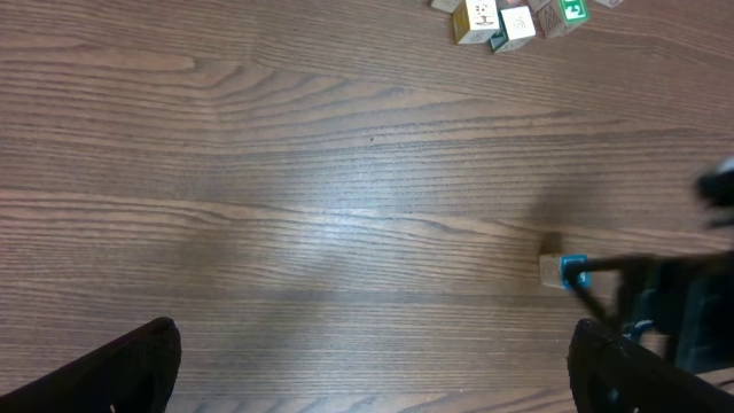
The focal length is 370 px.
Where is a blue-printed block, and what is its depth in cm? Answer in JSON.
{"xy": [582, 277], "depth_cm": 29.3}
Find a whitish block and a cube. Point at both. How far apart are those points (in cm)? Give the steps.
Whitish block: at (479, 22), depth ~ 34.2 cm
Cube: at (559, 21), depth ~ 36.9 cm
Offset across the image ~ 8.9 cm
Depth offset = 36.9 - 34.2 = 2.7 cm
Straight-line distance = sqrt(offset across the image**2 + depth offset**2) = sqrt(8.9**2 + 2.7**2) = 9.3 cm
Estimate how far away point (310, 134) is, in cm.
33.2
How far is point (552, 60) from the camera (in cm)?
39.2
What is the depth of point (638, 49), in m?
0.417
